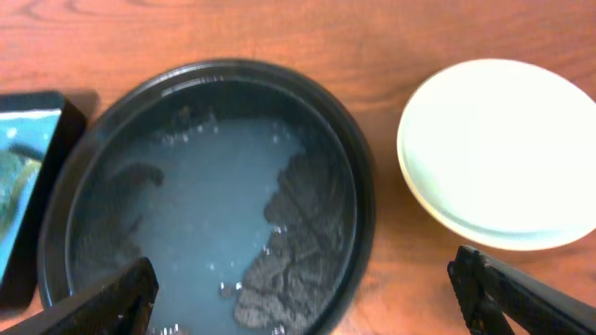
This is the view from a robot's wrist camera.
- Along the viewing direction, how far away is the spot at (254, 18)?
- roughly 41.8 cm
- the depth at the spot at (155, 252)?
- roughly 31.5 cm
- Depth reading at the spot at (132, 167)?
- roughly 35.6 cm
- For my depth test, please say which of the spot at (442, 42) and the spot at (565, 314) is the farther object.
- the spot at (442, 42)
